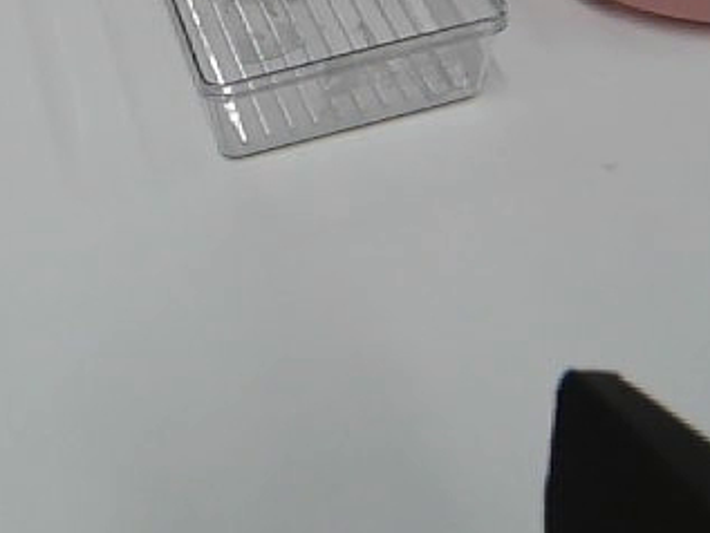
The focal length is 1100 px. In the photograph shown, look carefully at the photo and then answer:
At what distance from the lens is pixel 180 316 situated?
42.5 cm

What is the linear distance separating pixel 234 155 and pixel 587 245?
150 mm

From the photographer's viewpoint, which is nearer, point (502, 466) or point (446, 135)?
point (502, 466)

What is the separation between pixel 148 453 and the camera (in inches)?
15.42

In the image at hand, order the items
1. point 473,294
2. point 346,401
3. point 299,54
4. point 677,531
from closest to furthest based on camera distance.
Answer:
point 677,531
point 346,401
point 473,294
point 299,54

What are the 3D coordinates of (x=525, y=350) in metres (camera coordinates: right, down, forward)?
(0.062, 0.030, 0.420)

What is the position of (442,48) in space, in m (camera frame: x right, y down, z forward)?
(0.037, -0.092, 0.464)

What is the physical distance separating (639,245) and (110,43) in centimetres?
25.5

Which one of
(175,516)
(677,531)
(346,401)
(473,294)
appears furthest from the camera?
(473,294)

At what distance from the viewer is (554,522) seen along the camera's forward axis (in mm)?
125

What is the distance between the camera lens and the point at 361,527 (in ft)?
1.242

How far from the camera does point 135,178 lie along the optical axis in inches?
18.34

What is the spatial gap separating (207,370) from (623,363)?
15.1 centimetres

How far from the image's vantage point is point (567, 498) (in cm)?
12.0

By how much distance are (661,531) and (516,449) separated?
0.992ft

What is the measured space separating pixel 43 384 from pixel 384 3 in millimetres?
250

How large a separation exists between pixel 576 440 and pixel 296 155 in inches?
14.47

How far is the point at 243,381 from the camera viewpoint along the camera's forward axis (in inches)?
16.12

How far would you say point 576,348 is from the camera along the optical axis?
0.422 m

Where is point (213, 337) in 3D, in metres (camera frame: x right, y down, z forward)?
(-0.054, 0.027, 0.420)

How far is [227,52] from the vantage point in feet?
1.678

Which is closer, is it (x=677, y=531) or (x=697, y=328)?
(x=677, y=531)
